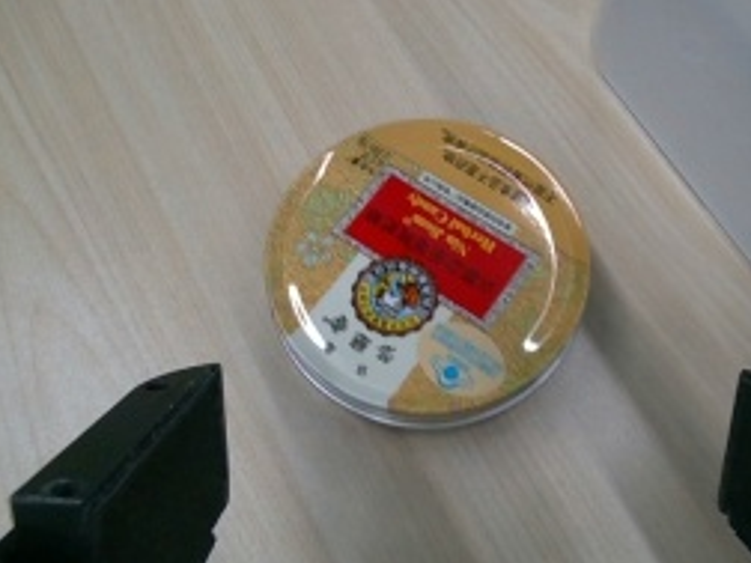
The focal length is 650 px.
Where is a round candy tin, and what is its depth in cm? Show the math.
Location: (430, 251)
Edges: (286, 344), (568, 202)
Size in the image = sqrt((568 - 286)^2 + (344 - 202)^2) = 316 px
True size: about 6.9 cm
Distance = focal length * true size / size in the image = 650 * 6.9 / 316 = 14.2 cm
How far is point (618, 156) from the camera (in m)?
0.17
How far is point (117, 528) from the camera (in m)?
0.07
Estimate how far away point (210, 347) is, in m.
0.16
